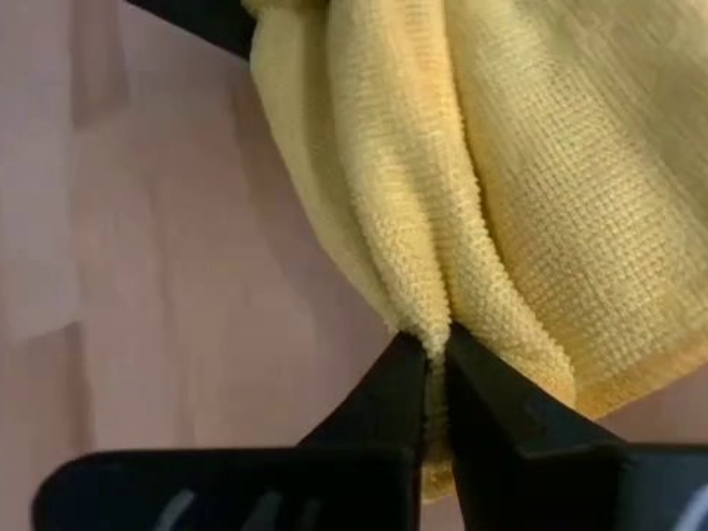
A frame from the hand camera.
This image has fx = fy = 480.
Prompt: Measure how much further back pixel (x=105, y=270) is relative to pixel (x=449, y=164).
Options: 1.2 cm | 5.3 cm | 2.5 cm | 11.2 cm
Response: 5.3 cm

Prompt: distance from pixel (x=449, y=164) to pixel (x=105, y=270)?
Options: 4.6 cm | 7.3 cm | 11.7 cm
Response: 11.7 cm

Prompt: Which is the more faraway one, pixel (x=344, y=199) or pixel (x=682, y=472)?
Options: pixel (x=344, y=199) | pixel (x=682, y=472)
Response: pixel (x=344, y=199)

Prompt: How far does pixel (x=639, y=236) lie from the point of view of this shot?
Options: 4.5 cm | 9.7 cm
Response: 9.7 cm

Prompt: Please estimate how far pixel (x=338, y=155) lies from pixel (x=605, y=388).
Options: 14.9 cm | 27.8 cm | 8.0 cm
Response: 8.0 cm

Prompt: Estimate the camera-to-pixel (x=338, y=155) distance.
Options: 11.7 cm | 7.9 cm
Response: 11.7 cm

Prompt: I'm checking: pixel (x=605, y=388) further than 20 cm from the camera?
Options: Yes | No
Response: No

